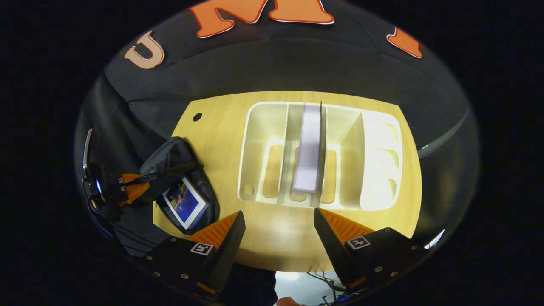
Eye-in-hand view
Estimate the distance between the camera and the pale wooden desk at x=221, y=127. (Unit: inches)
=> 20.7 in
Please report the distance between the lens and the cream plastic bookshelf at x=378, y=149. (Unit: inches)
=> 8.5 in
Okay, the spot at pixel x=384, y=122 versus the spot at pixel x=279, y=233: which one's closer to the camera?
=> the spot at pixel x=384, y=122
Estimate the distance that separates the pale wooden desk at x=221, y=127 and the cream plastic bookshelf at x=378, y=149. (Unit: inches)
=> 21.3 in
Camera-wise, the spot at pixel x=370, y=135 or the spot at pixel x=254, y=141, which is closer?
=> the spot at pixel x=370, y=135
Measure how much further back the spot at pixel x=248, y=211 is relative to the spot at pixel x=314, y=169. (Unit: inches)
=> 8.1 in
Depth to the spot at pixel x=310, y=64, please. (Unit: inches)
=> 12.8 in
